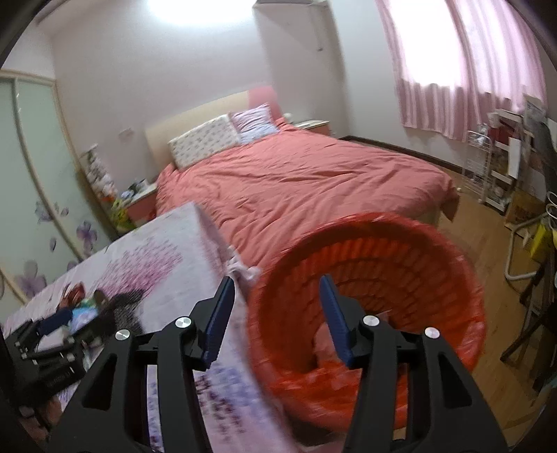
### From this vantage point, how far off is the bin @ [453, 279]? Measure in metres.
Around 0.19 m.

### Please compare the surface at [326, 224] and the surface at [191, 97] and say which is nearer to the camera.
The surface at [326, 224] is nearer.

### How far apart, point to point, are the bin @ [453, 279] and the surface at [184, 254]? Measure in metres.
I get 0.38 m.

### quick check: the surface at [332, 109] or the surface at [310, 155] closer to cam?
The closer one is the surface at [310, 155].

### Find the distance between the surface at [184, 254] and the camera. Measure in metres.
Maybe 0.32 m.

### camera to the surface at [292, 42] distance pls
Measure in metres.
That's 1.92 m.

